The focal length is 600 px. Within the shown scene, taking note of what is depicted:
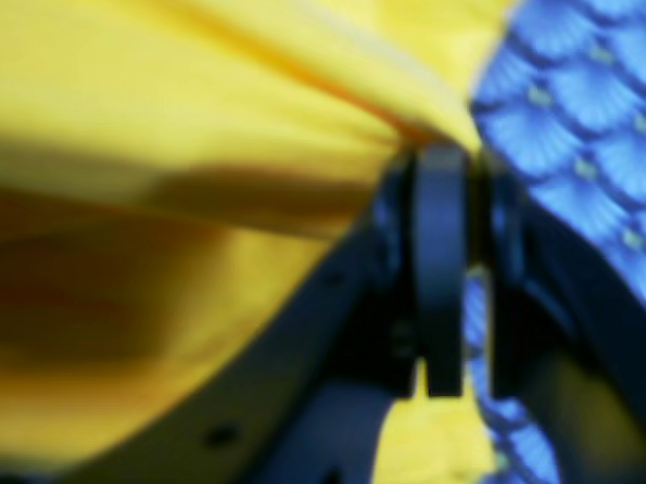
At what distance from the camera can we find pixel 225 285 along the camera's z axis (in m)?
0.167

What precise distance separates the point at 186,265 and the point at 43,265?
0.110 feet

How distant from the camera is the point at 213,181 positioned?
145 millimetres

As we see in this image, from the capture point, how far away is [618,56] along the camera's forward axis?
18.4 centimetres

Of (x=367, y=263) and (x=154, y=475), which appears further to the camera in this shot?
(x=367, y=263)

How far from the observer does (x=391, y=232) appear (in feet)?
0.315

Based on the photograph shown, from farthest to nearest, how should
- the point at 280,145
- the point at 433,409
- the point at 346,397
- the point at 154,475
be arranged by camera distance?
the point at 433,409, the point at 280,145, the point at 346,397, the point at 154,475

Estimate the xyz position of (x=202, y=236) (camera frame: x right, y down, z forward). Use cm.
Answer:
(-2.9, -0.2, 16.6)

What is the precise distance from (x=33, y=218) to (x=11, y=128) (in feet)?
0.077

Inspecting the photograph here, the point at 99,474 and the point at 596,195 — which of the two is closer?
the point at 99,474

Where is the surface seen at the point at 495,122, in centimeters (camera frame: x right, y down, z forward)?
(5.6, -3.9, 18.7)

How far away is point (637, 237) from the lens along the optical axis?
184 millimetres

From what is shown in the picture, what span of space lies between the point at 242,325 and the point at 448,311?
81mm

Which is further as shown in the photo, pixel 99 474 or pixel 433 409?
pixel 433 409

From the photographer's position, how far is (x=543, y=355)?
0.082 m

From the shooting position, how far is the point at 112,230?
16.7 cm

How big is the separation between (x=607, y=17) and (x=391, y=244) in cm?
14.5

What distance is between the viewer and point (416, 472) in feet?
0.572

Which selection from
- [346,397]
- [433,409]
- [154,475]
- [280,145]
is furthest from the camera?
[433,409]

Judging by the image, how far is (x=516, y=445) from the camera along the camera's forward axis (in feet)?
0.604

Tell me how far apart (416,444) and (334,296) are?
4.24 inches

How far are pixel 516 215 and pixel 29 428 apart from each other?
0.433ft

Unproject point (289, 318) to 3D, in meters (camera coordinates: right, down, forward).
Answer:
(-0.004, 0.010, 0.081)
